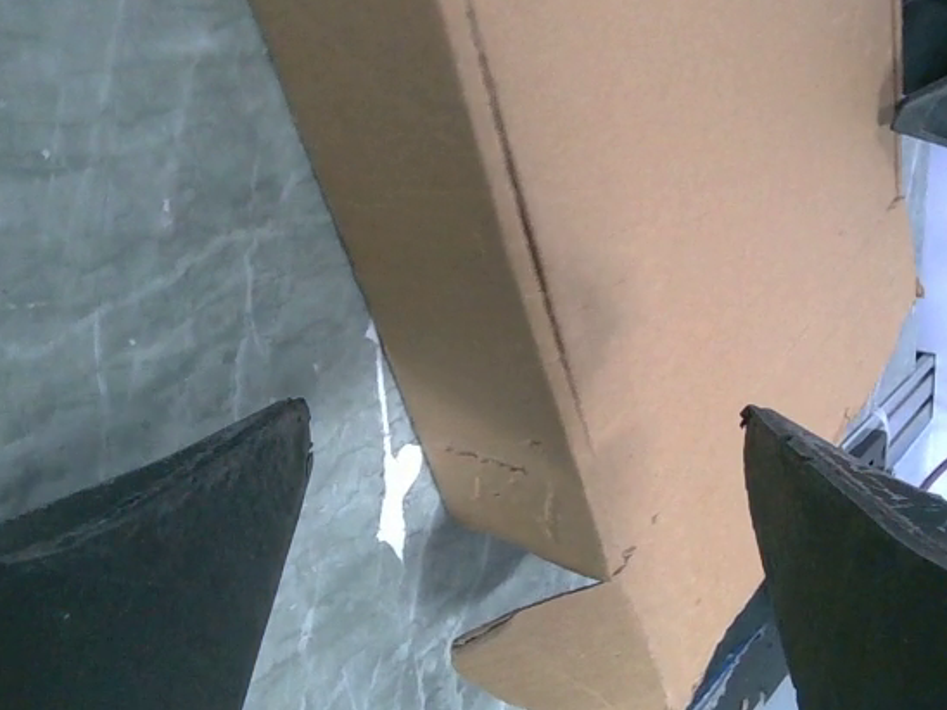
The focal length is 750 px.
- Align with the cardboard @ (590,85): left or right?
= right
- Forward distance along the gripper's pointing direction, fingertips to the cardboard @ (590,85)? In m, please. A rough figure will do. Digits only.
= 0.06
